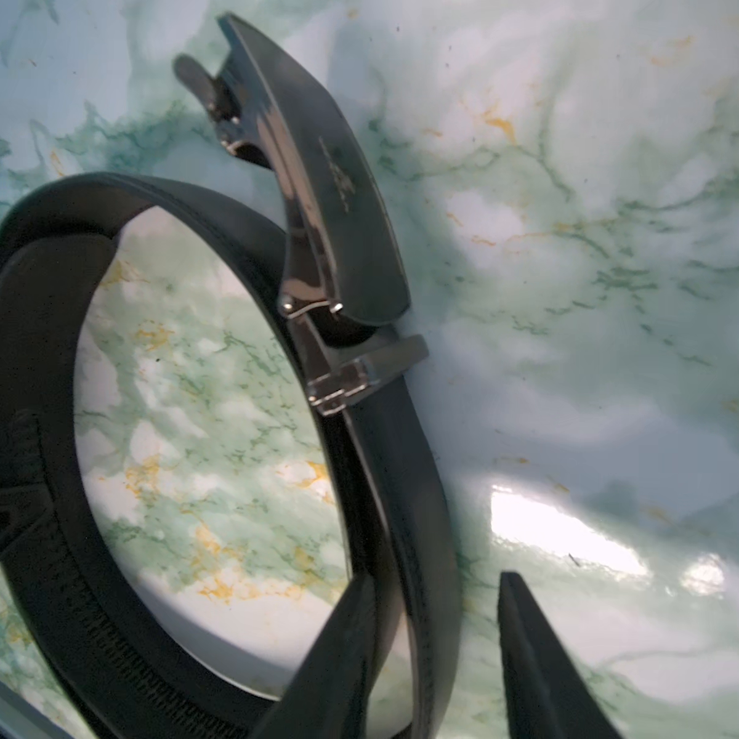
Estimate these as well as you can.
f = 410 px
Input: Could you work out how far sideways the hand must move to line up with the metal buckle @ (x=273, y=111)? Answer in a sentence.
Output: My estimate is 33 millimeters to the left.
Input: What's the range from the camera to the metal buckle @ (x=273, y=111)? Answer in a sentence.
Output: The depth is 89 millimeters.
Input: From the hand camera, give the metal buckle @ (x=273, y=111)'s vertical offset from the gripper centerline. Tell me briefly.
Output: Should be 93 millimeters up.
